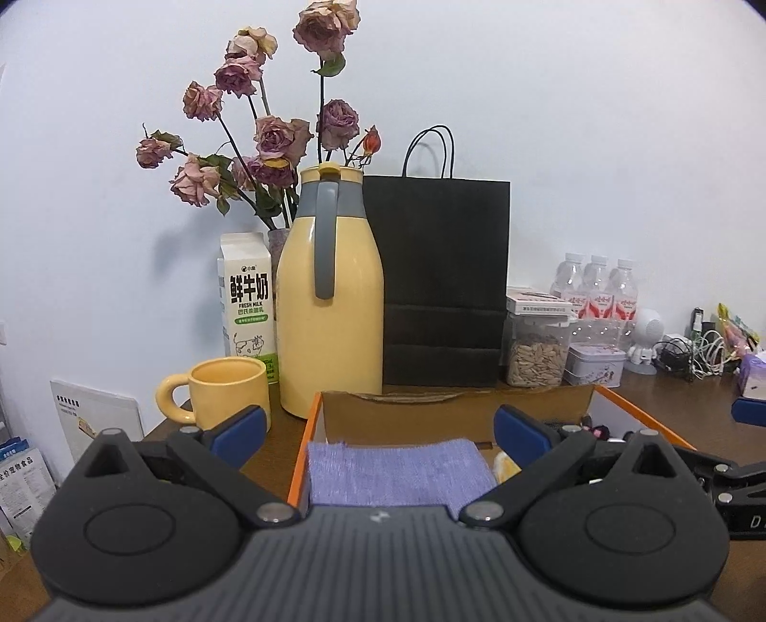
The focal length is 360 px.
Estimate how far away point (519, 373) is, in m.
0.545
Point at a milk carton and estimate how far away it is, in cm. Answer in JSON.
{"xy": [245, 286], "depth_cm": 48.9}
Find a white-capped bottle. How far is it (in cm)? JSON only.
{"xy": [594, 277], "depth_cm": 60.8}
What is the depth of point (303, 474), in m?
0.215
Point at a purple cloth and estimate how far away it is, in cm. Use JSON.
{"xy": [448, 473], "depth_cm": 24.7}
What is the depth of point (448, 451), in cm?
27.1
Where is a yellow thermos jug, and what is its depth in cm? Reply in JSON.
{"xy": [331, 271], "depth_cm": 36.7}
